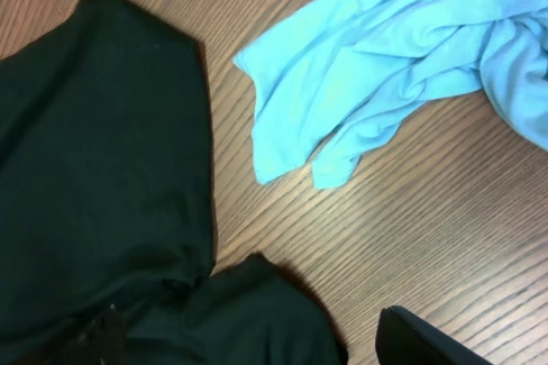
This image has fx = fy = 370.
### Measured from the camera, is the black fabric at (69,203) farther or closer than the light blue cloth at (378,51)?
Farther.

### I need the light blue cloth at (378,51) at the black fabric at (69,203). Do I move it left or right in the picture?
Left.

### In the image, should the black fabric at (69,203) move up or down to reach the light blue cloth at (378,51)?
Up.

